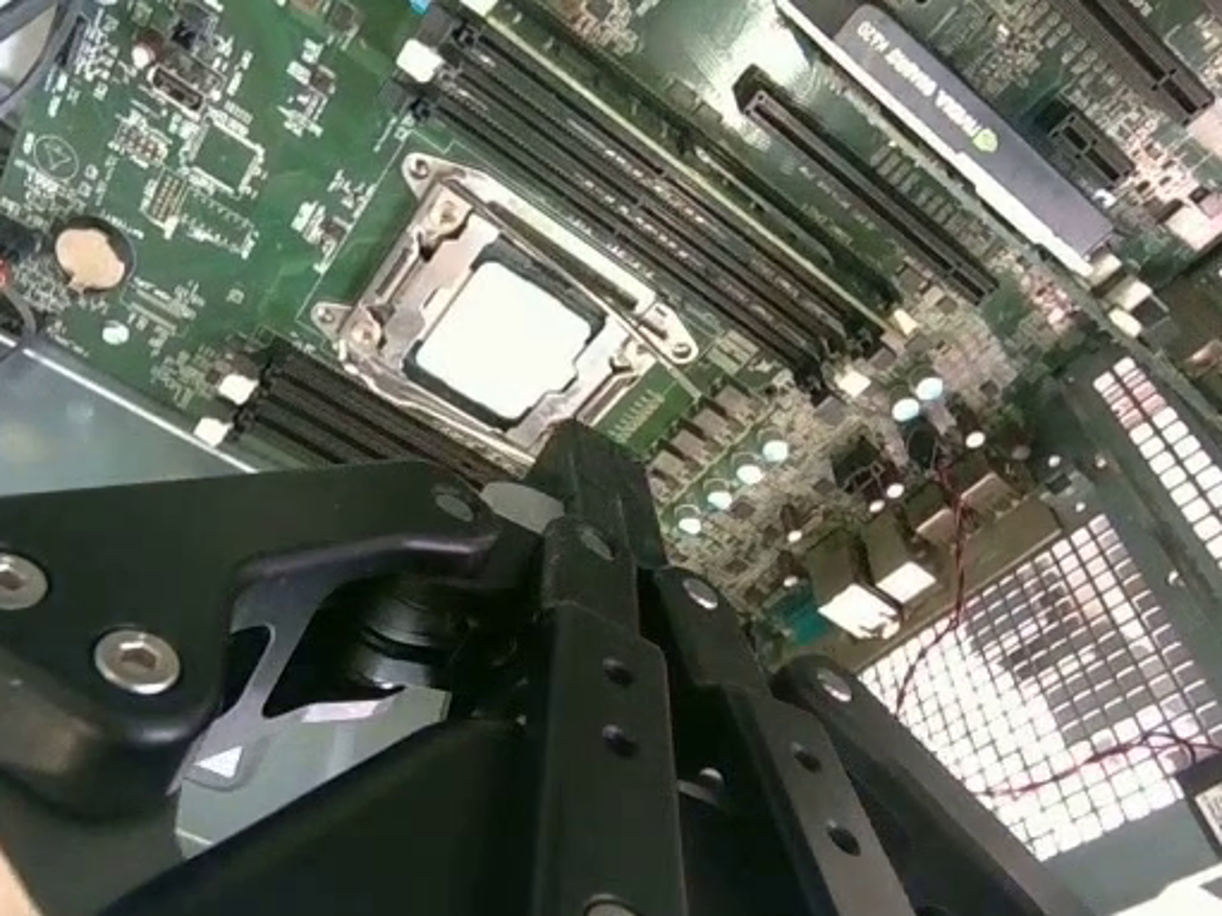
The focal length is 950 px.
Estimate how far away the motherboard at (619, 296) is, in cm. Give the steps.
Real size: about 31.0 cm
Opposite edges: (25, 296), (1153, 296)
Size in pixels = 1153 - 25 = 1128 px
Distance = focal length * real size / size in pixels = 950 * 31.0 / 1128 = 26.1 cm
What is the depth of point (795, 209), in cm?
26.2
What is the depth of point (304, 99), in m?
0.252
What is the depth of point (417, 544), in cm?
10.3
